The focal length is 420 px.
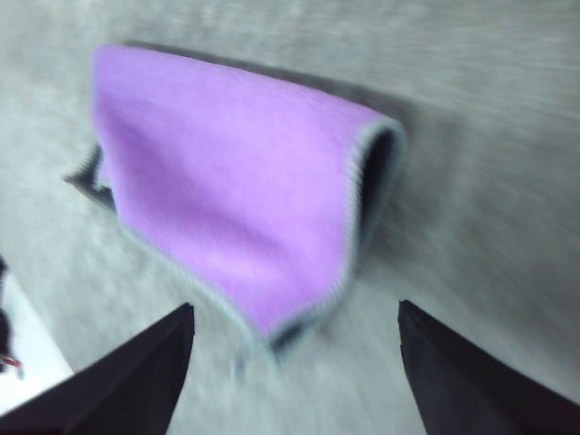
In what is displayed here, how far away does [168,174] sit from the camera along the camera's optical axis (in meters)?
0.230

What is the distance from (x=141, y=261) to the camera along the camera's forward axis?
11.17 inches

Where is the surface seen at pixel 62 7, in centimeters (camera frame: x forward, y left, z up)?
(39.3, 21.0, 19.3)

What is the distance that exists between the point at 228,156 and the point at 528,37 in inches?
5.18

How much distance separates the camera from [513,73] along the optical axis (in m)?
0.135

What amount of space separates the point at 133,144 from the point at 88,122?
0.405ft

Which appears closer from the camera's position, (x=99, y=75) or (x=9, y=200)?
(x=99, y=75)

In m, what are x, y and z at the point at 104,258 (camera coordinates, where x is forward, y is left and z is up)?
(0.319, 0.138, -0.030)

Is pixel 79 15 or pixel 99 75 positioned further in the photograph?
pixel 79 15

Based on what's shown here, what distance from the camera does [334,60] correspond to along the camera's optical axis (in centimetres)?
18.2

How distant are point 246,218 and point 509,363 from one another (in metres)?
0.117

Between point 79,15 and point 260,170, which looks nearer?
point 260,170

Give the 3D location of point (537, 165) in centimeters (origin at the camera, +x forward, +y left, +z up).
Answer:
(13.0, -7.6, 1.6)

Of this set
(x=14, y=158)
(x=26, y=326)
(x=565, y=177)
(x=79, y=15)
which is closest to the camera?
(x=565, y=177)

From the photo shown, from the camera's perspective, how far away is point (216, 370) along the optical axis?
0.228m

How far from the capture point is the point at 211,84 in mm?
214

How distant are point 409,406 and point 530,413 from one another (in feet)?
0.300

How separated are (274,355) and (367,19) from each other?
0.147 meters

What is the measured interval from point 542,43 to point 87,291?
33.4 centimetres

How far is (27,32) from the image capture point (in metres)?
0.457

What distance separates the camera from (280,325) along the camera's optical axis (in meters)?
0.170

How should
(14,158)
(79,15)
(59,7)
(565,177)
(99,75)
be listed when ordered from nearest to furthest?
(565,177), (99,75), (79,15), (59,7), (14,158)

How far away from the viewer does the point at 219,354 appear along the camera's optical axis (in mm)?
227
